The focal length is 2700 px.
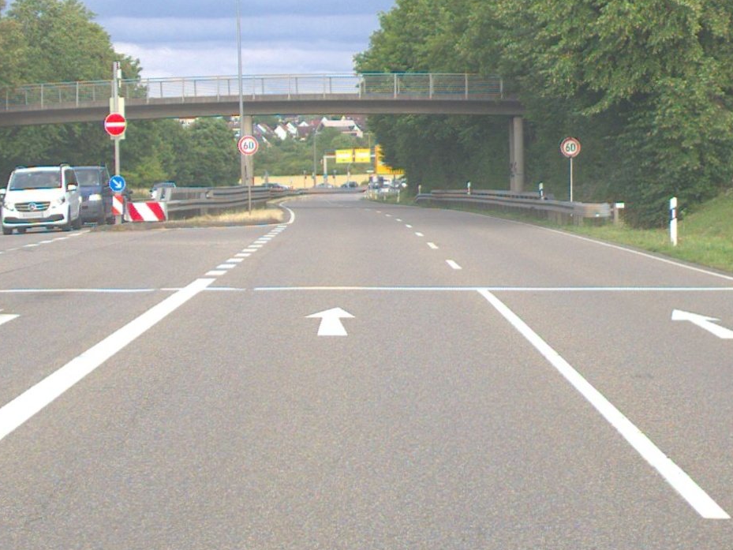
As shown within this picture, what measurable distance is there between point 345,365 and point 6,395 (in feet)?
10.8

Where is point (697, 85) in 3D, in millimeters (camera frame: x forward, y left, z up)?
(75015, -9219, 5226)

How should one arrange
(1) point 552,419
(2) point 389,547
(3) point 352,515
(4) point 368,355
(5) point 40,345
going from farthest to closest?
1. (5) point 40,345
2. (4) point 368,355
3. (1) point 552,419
4. (3) point 352,515
5. (2) point 389,547

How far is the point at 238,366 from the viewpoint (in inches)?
798

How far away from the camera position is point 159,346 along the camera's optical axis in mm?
23007

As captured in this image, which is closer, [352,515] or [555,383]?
[352,515]

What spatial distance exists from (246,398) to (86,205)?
59.3 m

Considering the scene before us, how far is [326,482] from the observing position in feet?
42.5

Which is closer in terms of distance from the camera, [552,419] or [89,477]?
[89,477]

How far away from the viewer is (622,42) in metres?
76.4

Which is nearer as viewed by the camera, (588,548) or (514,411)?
(588,548)

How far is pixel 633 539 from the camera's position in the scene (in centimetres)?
1110

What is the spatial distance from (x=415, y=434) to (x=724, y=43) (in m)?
61.4

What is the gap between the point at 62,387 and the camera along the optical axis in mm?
18440

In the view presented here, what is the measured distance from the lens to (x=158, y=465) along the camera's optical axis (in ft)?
44.9

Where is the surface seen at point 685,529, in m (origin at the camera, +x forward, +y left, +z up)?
(11.52, -1.36, -1.08)

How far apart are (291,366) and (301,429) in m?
4.70

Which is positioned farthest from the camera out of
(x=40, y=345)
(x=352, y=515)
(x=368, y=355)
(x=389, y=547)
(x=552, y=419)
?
(x=40, y=345)

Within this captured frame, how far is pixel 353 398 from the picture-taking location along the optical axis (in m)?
17.7

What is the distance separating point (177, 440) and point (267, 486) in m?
2.05

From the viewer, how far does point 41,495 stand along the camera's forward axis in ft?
41.2

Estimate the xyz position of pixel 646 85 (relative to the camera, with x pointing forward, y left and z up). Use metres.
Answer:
(76.11, -7.90, 5.29)

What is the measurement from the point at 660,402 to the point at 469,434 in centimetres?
268
